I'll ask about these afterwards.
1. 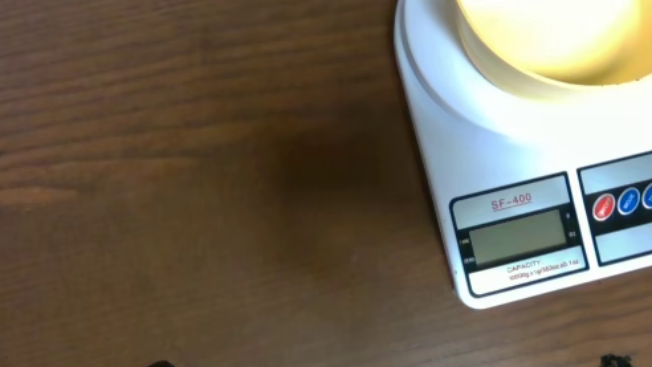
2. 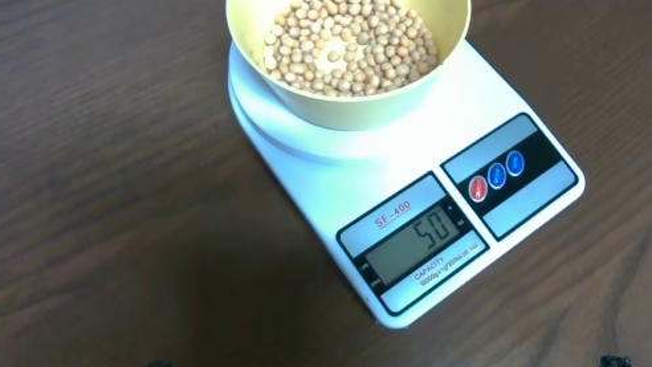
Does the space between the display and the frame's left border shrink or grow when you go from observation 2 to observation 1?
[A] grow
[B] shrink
[A]
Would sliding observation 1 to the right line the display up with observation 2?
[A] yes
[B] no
[B]
